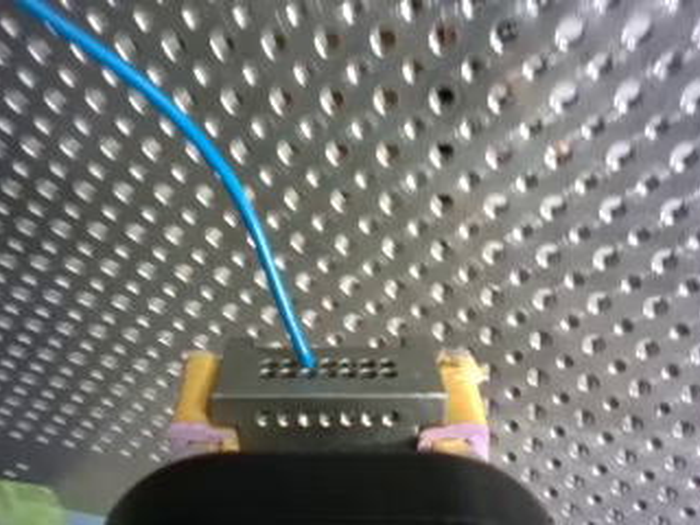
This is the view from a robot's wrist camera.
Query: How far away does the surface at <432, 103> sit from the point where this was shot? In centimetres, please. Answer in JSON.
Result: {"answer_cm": 23.7}
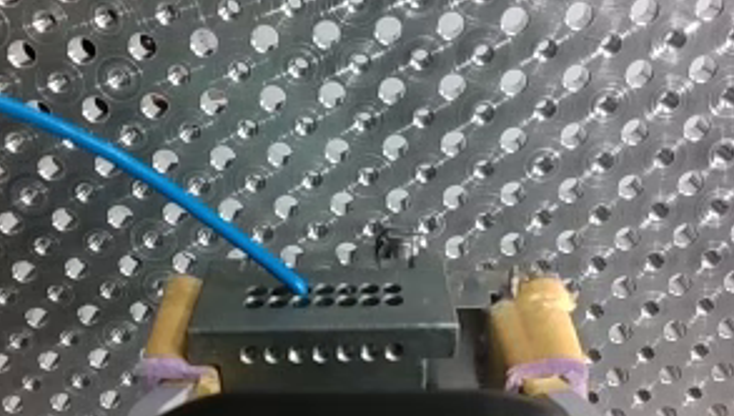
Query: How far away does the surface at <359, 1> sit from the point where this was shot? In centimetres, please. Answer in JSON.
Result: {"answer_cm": 23.9}
